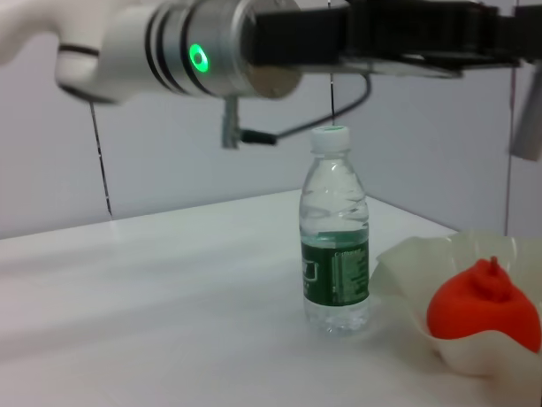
Between the spot at 218,174 and the spot at 508,256, which is at greater depth? Answer: spot at 218,174
How much distance separates the camera from the spot at 364,37 in cm? Leave out the unit. Answer: 28.9
I'd like the distance from the camera to the spot at 90,194. Give it in cm. Leave out the unit. Answer: 84.6
What depth would a depth sensor at the camera report for the spot at 298,249 in cm? Leave out the unit. Answer: 67.6
What's the distance to the spot at 45,204 from the camera position in cm? Leave out the unit. Answer: 82.7
Tell me if the spot at 186,210 is nearer to the camera than 140 centimeters. Answer yes or no. Answer: Yes.
